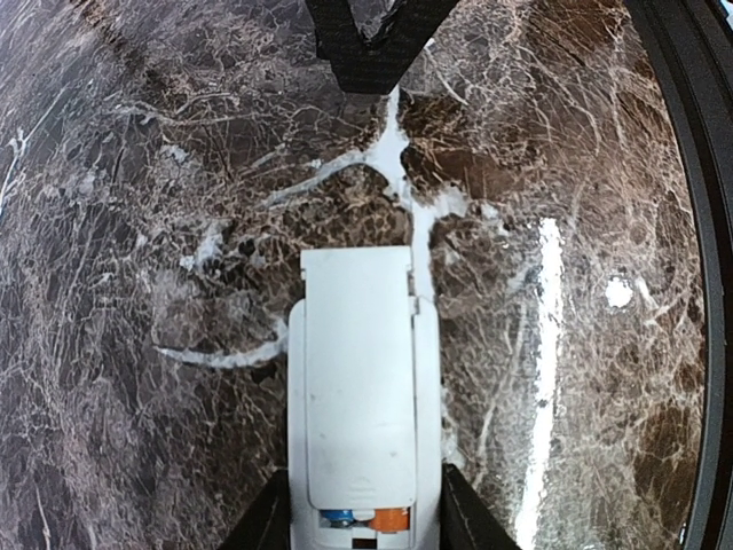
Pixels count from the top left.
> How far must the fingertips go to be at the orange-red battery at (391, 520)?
1.7 cm.
